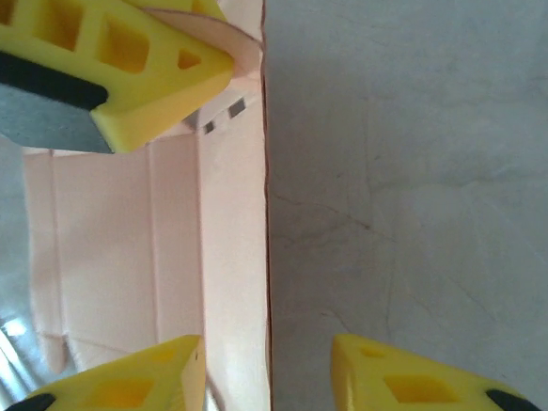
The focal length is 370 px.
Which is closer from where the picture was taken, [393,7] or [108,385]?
[108,385]

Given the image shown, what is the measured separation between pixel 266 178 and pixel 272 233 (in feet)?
0.096

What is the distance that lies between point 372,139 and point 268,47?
0.073 meters

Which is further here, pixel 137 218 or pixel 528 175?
pixel 137 218

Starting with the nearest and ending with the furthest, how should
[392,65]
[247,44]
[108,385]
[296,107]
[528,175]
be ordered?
[108,385] → [247,44] → [528,175] → [392,65] → [296,107]

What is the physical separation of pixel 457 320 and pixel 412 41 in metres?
0.119

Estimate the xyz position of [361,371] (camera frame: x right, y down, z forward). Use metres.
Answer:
(0.017, 0.032, 0.071)

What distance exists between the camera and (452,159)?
15.4cm

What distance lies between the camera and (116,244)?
0.249m

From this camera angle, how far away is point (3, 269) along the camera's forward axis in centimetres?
32.2

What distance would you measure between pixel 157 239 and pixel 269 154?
0.095 meters

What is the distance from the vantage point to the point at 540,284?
0.143 m

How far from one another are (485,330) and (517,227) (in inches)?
1.73

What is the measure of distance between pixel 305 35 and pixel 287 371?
0.563ft

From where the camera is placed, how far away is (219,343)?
208mm

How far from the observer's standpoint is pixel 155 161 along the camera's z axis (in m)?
0.228

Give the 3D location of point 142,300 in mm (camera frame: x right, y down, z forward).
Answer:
(-88, 63, 241)

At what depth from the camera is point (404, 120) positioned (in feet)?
0.531

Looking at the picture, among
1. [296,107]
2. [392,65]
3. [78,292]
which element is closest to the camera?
[392,65]

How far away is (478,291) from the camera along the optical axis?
0.152 meters

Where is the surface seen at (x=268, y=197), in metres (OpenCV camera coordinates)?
(-0.003, -0.004, 0.194)

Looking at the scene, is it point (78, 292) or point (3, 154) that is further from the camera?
point (3, 154)

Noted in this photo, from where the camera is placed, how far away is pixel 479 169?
150mm
